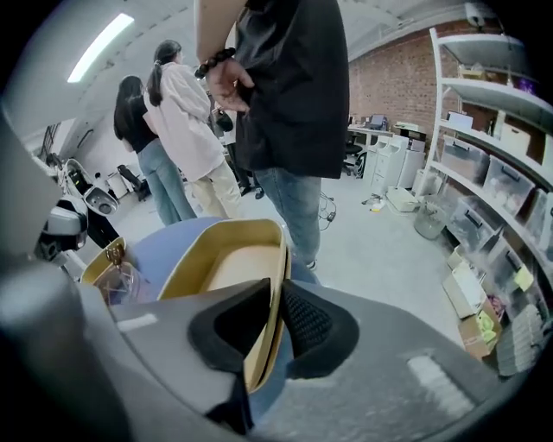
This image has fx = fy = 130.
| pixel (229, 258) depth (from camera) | 15.5 centimetres |
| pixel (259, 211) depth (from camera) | 144.7 centimetres |
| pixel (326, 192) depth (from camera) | 158.9 centimetres |
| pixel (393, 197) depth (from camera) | 121.7 centimetres |
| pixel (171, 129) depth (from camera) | 51.4 centimetres |
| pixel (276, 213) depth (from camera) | 136.4 centimetres |
